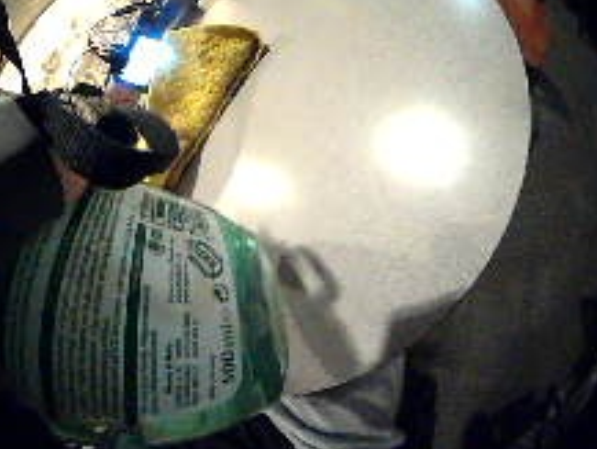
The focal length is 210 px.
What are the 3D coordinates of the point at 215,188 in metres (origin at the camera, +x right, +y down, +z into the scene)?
(-0.068, -0.029, 0.162)

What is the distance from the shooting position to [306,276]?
0.373 feet

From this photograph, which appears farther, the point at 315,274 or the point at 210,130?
the point at 210,130

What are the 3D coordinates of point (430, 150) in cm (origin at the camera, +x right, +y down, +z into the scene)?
(6.1, -3.2, 8.3)

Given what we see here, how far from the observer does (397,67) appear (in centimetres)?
8.8

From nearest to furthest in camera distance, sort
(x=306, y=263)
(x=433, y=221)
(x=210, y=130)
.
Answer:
(x=433, y=221), (x=306, y=263), (x=210, y=130)

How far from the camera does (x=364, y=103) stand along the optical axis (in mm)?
99

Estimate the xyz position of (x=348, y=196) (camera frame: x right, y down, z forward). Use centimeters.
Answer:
(2.5, -1.3, 10.4)

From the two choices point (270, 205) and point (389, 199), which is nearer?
point (389, 199)

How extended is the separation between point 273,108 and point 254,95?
3.1 cm

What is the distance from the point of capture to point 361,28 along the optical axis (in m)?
0.10

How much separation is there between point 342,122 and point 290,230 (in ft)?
0.22

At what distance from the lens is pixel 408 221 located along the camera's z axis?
3.48 inches

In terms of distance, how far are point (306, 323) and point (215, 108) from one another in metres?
0.18

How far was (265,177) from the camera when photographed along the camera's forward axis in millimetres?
133

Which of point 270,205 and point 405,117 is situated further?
point 270,205

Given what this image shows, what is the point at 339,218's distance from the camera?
4.15 inches

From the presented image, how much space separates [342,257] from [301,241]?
25 mm

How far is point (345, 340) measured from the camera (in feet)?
0.33

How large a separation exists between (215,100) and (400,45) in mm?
150

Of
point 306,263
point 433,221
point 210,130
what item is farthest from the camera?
point 210,130

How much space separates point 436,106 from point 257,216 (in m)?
0.12

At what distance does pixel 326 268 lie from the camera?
4.26 inches
